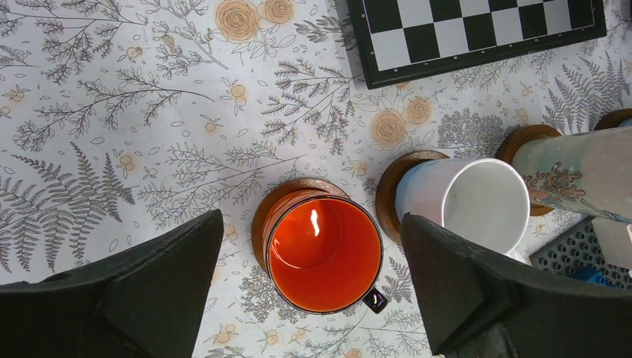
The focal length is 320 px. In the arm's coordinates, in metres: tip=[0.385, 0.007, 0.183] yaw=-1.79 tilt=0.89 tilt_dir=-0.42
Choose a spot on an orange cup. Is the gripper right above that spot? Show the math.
Orange cup: pixel (321, 239)
Spot straight below the gripper: (286, 207)
Gap right in the picture ~ 0.045 m
Gap up in the picture ~ -0.038 m
Picture right, in the arm's axes = (cos(yaw), sin(yaw)) = (cos(-1.79), sin(-1.79)) = (-0.217, -0.976)
Picture up, in the arm's axes = (-sin(yaw), cos(yaw)) = (0.976, -0.217)
Move = gap right * picture right + gap up * picture up = 0.045 * (-0.217, -0.976) + (-0.038) * (0.976, -0.217) = (-0.047, -0.036) m
New position = tip + move = (0.385, 0.007) + (-0.047, -0.036) = (0.338, -0.029) m
Distance to move = sqrt((-0.047)**2 + (-0.036)**2) = 0.059 m
Lined up (within 0.02 m)? 0.059 >= 0.02, so no
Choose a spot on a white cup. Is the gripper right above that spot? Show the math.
White cup: pixel (468, 193)
Spot straight below the gripper: (286, 207)
Gap right in the picture ~ 0.198 m
Gap up in the picture ~ 0.005 m
Picture right, in the arm's axes = (cos(yaw), sin(yaw)) = (cos(-1.79), sin(-1.79)) = (-0.217, -0.976)
Picture up, in the arm's axes = (-sin(yaw), cos(yaw)) = (0.976, -0.217)
Move = gap right * picture right + gap up * picture up = 0.198 * (-0.217, -0.976) + 0.005 * (0.976, -0.217) = (-0.038, -0.194) m
New position = tip + move = (0.385, 0.007) + (-0.038, -0.194) = (0.347, -0.187) m
Distance to move = sqrt((-0.038)**2 + (-0.194)**2) = 0.198 m
Lined up (within 0.02 m)? 0.198 >= 0.02, so no
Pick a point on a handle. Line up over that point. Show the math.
Handle: pixel (374, 298)
Spot straight below the gripper: (286, 207)
Gap right in the picture ~ 0.072 m
Gap up in the picture ~ -0.075 m
Picture right, in the arm's axes = (cos(yaw), sin(yaw)) = (cos(-1.79), sin(-1.79)) = (-0.217, -0.976)
Picture up, in the arm's axes = (-sin(yaw), cos(yaw)) = (0.976, -0.217)
Move = gap right * picture right + gap up * picture up = 0.072 * (-0.217, -0.976) + (-0.075) * (0.976, -0.217) = (-0.089, -0.054) m
New position = tip + move = (0.385, 0.007) + (-0.089, -0.054) = (0.296, -0.047) m
Distance to move = sqrt((-0.089)**2 + (-0.054)**2) = 0.104 m
Lined up before moving (within 0.02 m)? 0.104 >= 0.02, so no
